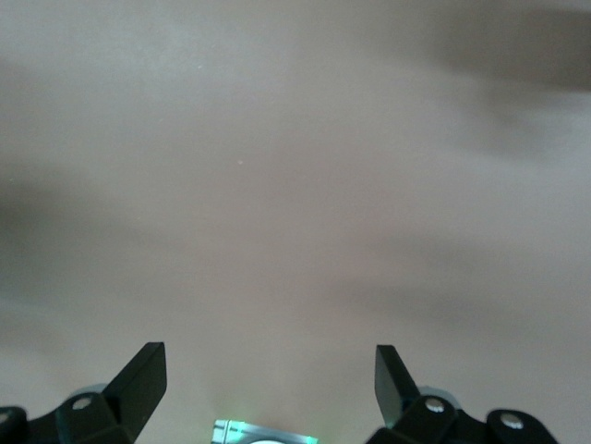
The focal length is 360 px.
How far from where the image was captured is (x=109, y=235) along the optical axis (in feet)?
1.900

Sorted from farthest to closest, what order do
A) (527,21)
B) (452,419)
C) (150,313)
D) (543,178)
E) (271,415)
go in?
(271,415)
(150,313)
(543,178)
(527,21)
(452,419)

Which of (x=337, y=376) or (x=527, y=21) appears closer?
(x=527, y=21)

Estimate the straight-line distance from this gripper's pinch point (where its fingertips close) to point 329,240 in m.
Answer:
0.406

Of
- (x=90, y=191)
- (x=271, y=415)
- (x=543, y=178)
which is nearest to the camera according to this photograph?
(x=543, y=178)

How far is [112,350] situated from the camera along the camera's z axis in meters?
0.635

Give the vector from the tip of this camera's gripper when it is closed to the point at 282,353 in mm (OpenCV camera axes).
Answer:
(-17, 167, 456)

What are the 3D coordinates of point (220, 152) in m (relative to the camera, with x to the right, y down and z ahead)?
(-0.116, -0.107, 0.536)

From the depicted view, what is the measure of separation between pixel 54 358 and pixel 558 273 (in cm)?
87.7

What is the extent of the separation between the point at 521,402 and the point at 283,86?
0.667 m

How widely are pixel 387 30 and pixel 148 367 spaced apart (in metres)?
0.505

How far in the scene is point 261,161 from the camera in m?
0.537

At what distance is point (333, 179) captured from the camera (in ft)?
1.768

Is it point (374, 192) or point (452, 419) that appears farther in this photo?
point (374, 192)

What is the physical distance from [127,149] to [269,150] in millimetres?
217

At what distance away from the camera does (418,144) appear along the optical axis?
0.520 m

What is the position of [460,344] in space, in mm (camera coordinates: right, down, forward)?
(275, 204, 600)

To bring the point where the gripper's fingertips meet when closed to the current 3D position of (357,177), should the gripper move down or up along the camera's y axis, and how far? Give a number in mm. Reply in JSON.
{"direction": "up", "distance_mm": 129}

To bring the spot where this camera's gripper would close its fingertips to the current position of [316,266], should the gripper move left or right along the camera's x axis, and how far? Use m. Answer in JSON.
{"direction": "right", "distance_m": 0.040}

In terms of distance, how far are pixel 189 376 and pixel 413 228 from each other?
467 mm

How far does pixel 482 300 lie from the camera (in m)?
0.577

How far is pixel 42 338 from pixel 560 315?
891mm

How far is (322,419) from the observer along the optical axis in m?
0.652

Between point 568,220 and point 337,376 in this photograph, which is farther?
point 337,376

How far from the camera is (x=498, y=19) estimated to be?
474mm

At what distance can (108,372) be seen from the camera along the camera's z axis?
2.124ft

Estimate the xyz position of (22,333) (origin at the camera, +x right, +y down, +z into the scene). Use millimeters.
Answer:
(-494, 197, 635)
